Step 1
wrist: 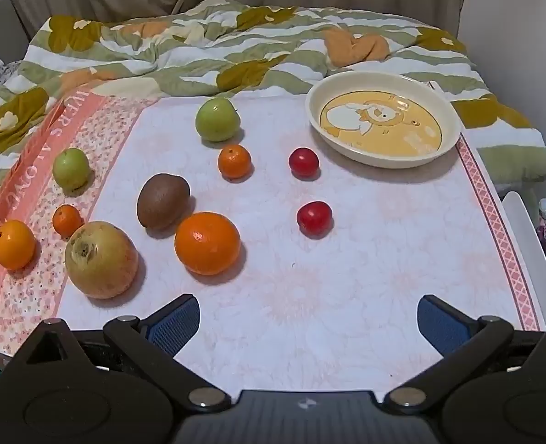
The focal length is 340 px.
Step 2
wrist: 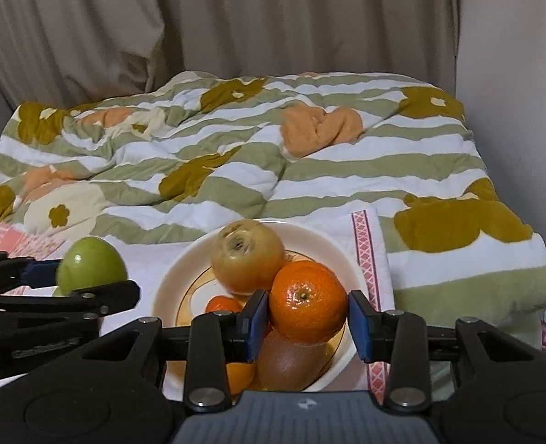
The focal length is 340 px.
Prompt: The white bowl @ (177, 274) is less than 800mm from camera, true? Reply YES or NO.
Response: YES

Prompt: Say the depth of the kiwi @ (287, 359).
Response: Relative to the camera, the kiwi @ (287, 359) sits at a depth of 236mm.

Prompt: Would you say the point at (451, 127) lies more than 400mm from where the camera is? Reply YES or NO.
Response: YES

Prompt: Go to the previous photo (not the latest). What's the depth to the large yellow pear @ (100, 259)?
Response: The large yellow pear @ (100, 259) is at a depth of 266mm.

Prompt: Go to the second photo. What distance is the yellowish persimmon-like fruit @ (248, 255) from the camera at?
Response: The yellowish persimmon-like fruit @ (248, 255) has a depth from the camera of 296mm.

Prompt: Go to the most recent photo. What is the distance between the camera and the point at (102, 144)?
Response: The point at (102, 144) sits 971mm from the camera.

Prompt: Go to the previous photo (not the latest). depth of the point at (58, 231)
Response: From where the picture was taken, the point at (58, 231) is about 335mm away.

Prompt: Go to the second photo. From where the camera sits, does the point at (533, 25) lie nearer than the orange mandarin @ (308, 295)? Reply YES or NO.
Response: NO

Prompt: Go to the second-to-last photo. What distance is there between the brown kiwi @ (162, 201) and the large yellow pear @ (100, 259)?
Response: A straight line from the brown kiwi @ (162, 201) to the large yellow pear @ (100, 259) would be 87mm long.

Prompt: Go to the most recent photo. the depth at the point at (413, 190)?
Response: From where the picture was taken, the point at (413, 190) is about 660mm away.

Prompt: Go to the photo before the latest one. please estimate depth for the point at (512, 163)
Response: The point at (512, 163) lies at roughly 530mm from the camera.

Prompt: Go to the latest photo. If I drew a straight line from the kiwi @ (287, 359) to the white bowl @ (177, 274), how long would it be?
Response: The straight-line distance between the kiwi @ (287, 359) and the white bowl @ (177, 274) is 154mm.

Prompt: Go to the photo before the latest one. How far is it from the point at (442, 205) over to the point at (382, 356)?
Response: The estimated distance from the point at (382, 356) to the point at (442, 205) is 180mm.

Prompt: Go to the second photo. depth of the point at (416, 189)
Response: The distance from the camera to the point at (416, 189) is 655mm.

